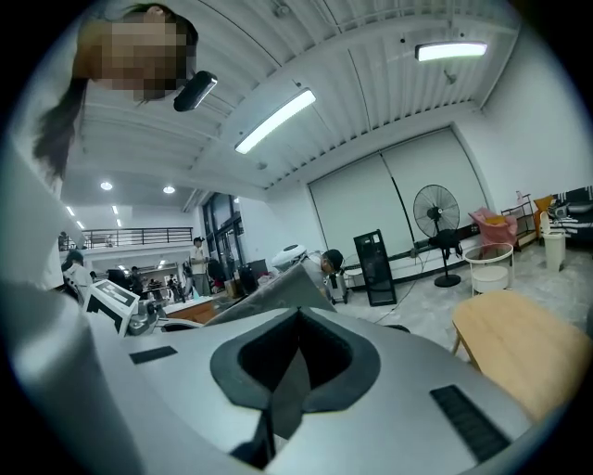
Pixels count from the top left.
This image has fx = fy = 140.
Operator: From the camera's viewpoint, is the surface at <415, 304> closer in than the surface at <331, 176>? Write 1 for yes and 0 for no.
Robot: 1
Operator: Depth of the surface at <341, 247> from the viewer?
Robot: 3.05 m
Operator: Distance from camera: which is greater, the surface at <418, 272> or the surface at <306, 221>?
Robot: the surface at <306, 221>
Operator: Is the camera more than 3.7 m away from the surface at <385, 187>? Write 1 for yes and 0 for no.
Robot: 0
